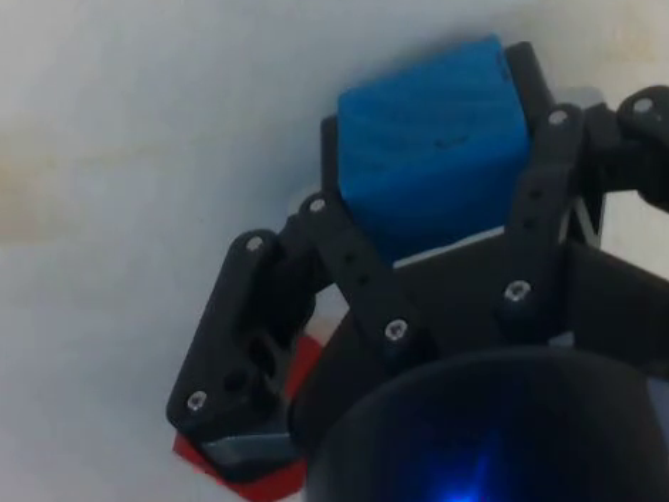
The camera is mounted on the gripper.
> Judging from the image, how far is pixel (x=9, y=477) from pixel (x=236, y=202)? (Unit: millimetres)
211mm.
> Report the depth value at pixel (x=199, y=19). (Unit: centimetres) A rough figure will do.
26cm.
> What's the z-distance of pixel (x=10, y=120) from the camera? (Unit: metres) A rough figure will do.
0.29m.
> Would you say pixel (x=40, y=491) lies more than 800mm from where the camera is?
No.
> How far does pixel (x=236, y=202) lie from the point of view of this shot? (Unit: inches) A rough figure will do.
12in.
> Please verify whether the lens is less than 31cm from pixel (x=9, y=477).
No.
